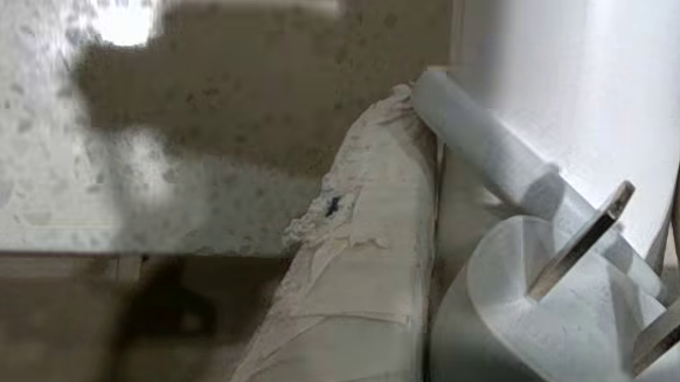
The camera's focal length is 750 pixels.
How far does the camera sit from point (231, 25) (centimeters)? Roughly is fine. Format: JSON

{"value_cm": 22}

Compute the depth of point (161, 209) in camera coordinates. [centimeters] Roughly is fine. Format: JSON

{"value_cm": 22}

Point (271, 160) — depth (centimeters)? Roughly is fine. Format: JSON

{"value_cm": 23}

